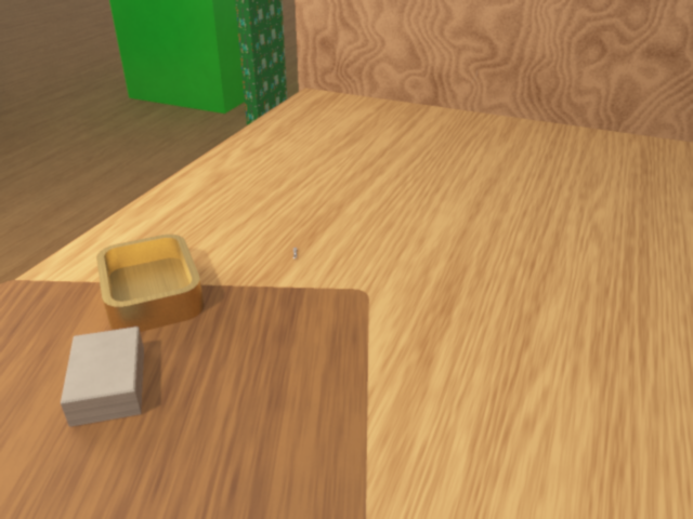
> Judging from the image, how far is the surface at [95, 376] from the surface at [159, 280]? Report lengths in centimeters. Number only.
14.7
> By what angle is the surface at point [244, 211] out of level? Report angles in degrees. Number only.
0
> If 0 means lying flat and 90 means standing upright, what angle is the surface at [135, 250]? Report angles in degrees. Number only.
89
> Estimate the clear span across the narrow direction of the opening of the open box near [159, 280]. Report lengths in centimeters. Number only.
6.8
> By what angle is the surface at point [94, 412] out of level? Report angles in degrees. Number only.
90
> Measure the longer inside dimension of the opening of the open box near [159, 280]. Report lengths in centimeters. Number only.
9.0
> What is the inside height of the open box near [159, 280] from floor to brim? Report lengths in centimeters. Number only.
2.4
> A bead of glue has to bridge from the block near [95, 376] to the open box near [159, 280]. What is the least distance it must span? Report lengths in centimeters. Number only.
2.3
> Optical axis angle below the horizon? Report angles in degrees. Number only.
34
